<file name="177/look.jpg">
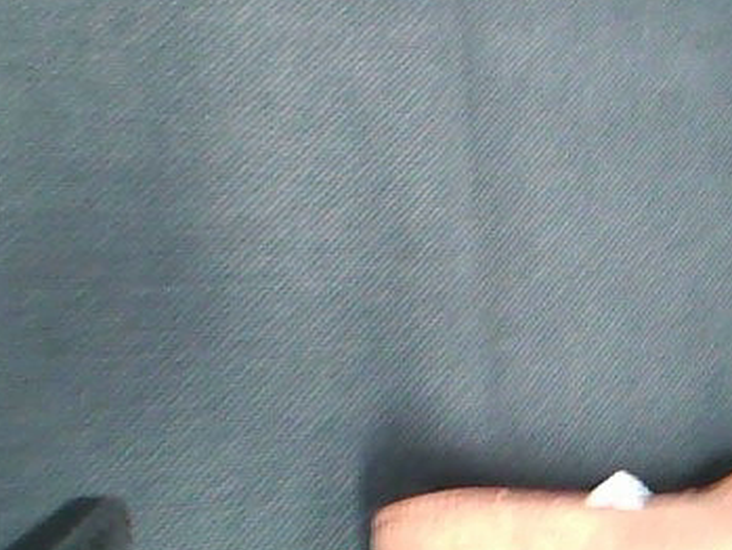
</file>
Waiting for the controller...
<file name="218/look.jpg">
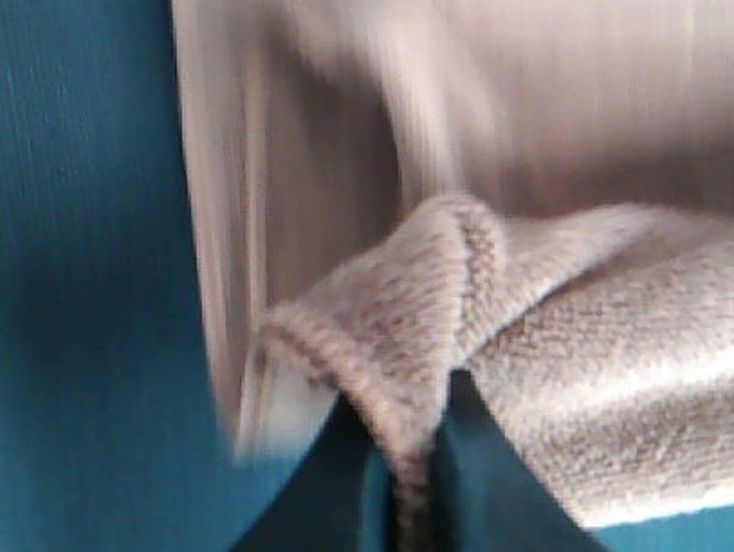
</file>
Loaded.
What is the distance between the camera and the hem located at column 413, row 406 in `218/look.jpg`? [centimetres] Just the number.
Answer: 10.3
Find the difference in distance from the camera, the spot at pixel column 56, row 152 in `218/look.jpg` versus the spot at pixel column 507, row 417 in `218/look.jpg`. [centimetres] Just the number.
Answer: 2.5
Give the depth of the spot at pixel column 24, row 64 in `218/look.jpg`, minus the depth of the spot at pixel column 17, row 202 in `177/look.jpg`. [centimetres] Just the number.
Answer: -9.6
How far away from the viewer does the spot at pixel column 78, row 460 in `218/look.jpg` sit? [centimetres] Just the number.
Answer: 19.0
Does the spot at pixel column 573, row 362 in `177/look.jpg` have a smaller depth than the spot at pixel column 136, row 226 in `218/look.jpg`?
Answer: No.
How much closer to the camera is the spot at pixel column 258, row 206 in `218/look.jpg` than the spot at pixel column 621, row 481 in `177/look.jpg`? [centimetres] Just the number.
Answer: 13.8
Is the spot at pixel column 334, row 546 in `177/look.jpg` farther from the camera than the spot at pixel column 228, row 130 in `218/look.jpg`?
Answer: Yes.
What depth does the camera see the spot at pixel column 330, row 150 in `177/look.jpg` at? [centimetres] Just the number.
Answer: 30.6
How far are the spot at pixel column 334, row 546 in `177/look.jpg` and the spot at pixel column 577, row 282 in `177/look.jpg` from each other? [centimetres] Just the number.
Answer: 11.4
